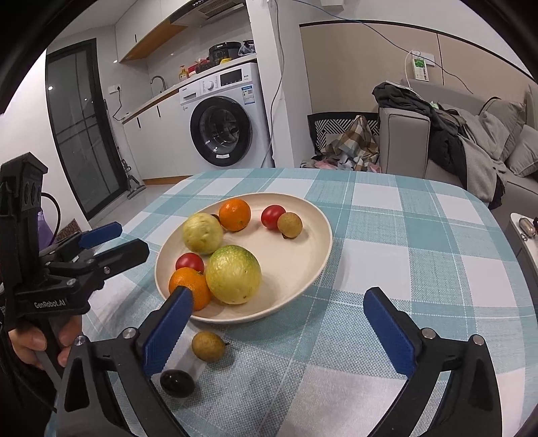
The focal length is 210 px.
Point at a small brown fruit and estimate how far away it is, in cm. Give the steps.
Location: (290, 225)
Edges: (281, 215), (298, 234)
Span in pixels = sqrt((298 - 281)**2 + (234 - 215)**2) = 25 px
True span ~ 2.9 cm
Depth = focal length * true span / span in pixels = 210 * 2.9 / 25 = 24.4 cm
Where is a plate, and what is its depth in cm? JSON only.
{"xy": [290, 264], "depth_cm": 20.8}
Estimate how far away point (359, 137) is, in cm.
124.7
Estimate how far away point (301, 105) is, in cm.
117.3
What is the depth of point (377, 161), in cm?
122.5
